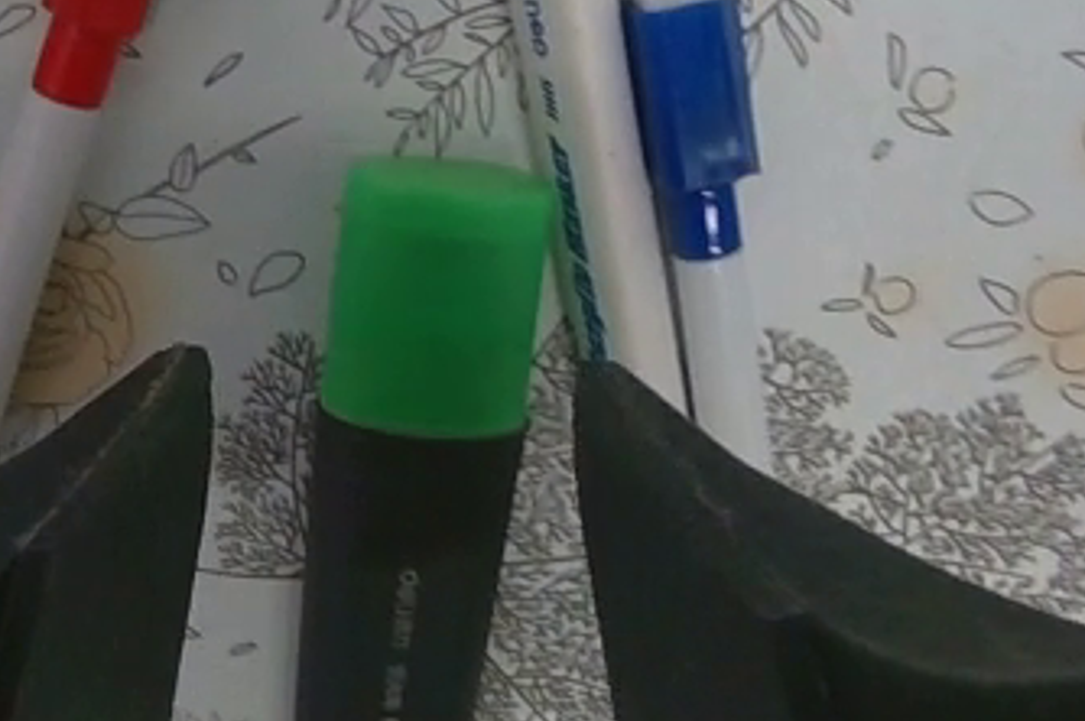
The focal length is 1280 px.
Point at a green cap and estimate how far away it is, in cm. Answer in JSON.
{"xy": [436, 297], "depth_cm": 15.4}
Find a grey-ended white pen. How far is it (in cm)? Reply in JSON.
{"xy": [550, 60], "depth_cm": 15.3}
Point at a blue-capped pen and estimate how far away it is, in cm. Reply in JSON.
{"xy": [690, 92], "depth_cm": 15.1}
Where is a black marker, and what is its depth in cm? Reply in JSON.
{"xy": [401, 644], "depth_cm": 17.1}
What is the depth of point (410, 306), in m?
0.155
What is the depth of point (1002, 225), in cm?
17.1
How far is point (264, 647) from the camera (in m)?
0.187
